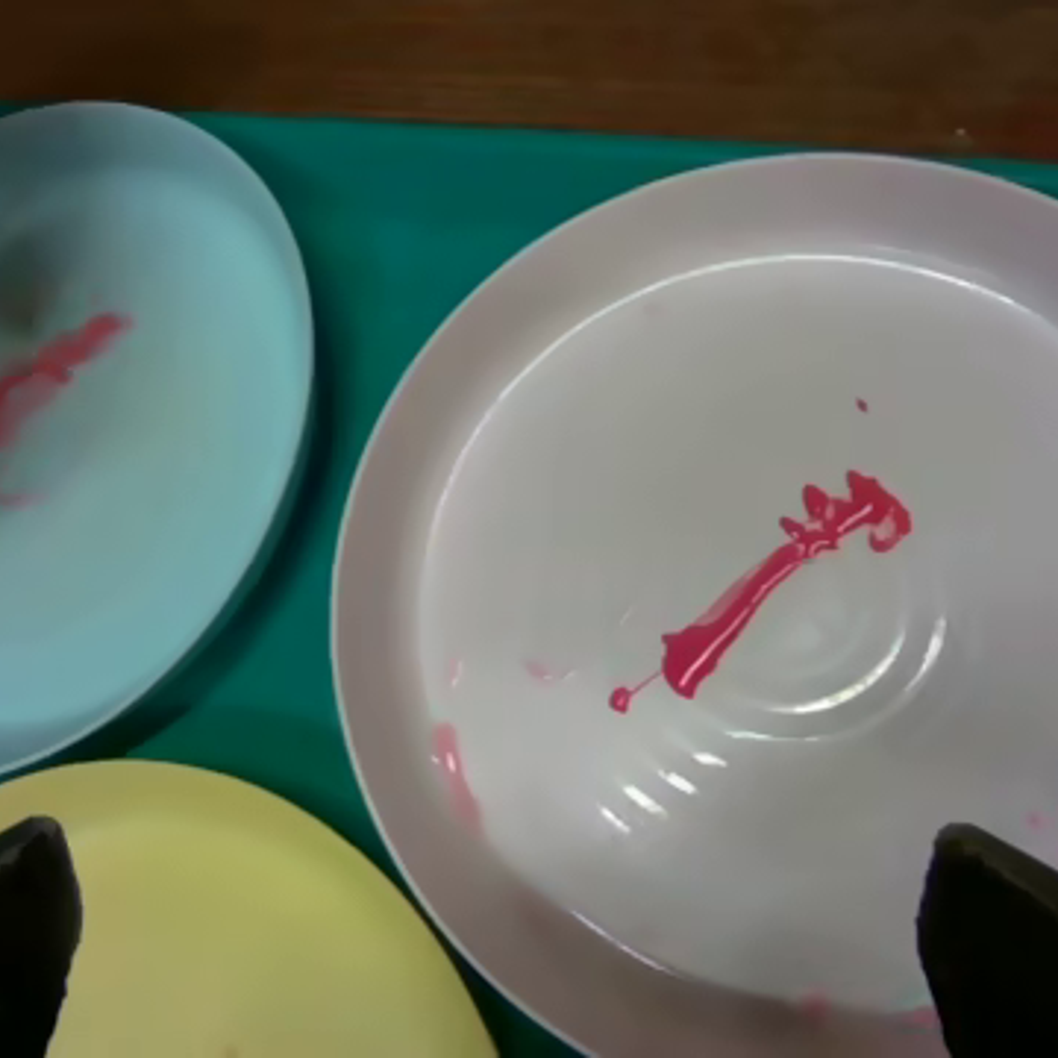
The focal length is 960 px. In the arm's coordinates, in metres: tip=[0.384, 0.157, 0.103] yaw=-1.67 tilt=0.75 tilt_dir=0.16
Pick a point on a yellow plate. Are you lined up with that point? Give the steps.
Yellow plate: pixel (154, 927)
Going straight down, the gripper lands at: (615, 841)
Gap right in the picture ~ -0.103 m
Gap up in the picture ~ -0.020 m
Picture right, in the arm's axes = (cos(yaw), sin(yaw)) = (cos(-1.67), sin(-1.67)) = (-0.099, -0.995)
Picture up, in the arm's axes = (-sin(yaw), cos(yaw)) = (0.995, -0.099)
Move = gap right * picture right + gap up * picture up = -0.103 * (-0.099, -0.995) + (-0.020) * (0.995, -0.099) = (-0.010, 0.104) m
Target = tip + move = (0.384, 0.157) + (-0.010, 0.104) = (0.374, 0.261) m
Length of the move = sqrt((-0.010)**2 + 0.104**2) = 0.104 m
Lined up (within 0.02 m)? 0.104 >= 0.02, so no
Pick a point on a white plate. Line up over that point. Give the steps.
White plate: pixel (856, 559)
Going straight down, the gripper lands at: (615, 841)
Gap right in the picture ~ 0.052 m
Gap up in the picture ~ 0.055 m
Picture right, in the arm's axes = (cos(yaw), sin(yaw)) = (cos(-1.67), sin(-1.67)) = (-0.099, -0.995)
Picture up, in the arm's axes = (-sin(yaw), cos(yaw)) = (0.995, -0.099)
Move = gap right * picture right + gap up * picture up = 0.052 * (-0.099, -0.995) + 0.055 * (0.995, -0.099) = (0.050, -0.057) m
Target = tip + move = (0.384, 0.157) + (0.050, -0.057) = (0.434, 0.100) m
Length of the move = sqrt(0.050**2 + (-0.057)**2) = 0.076 m
Lined up to begin with (within 0.02 m)? 0.076 >= 0.02, so no
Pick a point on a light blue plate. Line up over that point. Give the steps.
Light blue plate: pixel (36, 442)
Going straight down, the gripper lands at: (615, 841)
Gap right in the picture ~ -0.156 m
Gap up in the picture ~ 0.101 m
Picture right, in the arm's axes = (cos(yaw), sin(yaw)) = (cos(-1.67), sin(-1.67)) = (-0.099, -0.995)
Picture up, in the arm's axes = (-sin(yaw), cos(yaw)) = (0.995, -0.099)
Move = gap right * picture right + gap up * picture up = -0.156 * (-0.099, -0.995) + 0.101 * (0.995, -0.099) = (0.116, 0.145) m
Target = tip + move = (0.384, 0.157) + (0.116, 0.145) = (0.500, 0.302) m
Length of the move = sqrt(0.116**2 + 0.145**2) = 0.186 m
Lined up to begin with (within 0.02 m)? 0.186 >= 0.02, so no
